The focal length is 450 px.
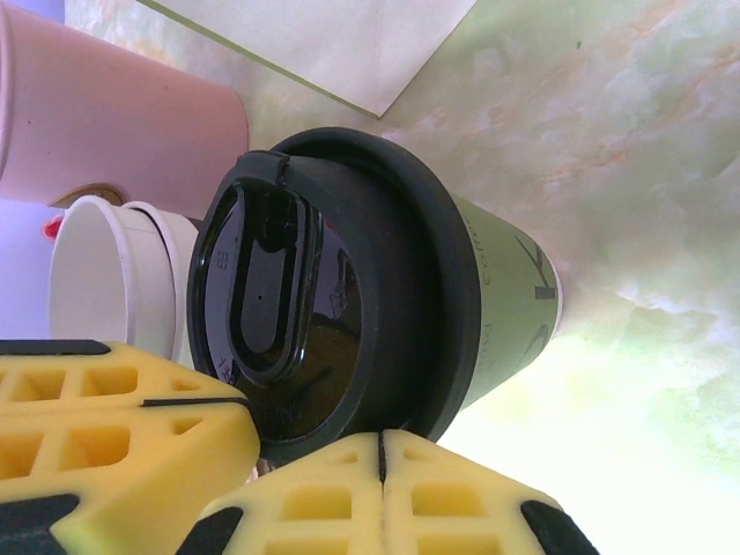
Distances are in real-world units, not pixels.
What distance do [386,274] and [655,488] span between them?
0.14 m

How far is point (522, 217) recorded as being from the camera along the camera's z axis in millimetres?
190

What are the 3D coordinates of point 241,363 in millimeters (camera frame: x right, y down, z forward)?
(-32, 20, 108)

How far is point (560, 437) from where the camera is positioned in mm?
179

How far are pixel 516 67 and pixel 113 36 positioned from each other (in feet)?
1.58

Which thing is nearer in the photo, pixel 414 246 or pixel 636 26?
pixel 414 246

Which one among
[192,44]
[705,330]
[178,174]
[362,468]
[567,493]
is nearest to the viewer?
[362,468]

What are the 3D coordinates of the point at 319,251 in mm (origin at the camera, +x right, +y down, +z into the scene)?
(-11, -6, 94)

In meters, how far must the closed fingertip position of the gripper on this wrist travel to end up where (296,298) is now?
0.04

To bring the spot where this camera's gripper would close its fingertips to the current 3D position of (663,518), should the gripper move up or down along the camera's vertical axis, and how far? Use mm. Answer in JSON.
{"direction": "down", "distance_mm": 48}

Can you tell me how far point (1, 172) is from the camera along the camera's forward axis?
23.1 centimetres

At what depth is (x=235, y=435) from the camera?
3.63 inches

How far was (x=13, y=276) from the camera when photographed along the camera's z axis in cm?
59.2

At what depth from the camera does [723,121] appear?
0.15 m

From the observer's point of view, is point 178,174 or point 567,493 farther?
point 178,174

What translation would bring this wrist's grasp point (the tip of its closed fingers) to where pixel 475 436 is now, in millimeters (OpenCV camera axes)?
(44, 35, 109)

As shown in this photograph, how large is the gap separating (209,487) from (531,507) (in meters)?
0.06

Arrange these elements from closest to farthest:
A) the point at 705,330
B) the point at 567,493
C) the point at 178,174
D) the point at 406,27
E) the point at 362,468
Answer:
the point at 362,468 < the point at 705,330 < the point at 567,493 < the point at 406,27 < the point at 178,174

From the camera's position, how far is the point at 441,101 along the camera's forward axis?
21.7cm

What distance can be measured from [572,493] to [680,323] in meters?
0.08

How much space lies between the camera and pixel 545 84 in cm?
18.5

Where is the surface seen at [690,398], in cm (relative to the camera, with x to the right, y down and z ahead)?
(10.8, 4.1, 15.1)

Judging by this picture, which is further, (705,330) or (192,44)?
(192,44)

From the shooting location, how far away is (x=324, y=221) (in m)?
0.09

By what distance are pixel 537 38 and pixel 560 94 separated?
0.03m

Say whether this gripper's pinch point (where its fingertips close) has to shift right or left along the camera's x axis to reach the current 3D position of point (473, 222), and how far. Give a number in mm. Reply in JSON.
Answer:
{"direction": "right", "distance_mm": 23}

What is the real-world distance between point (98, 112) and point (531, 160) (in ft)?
0.75
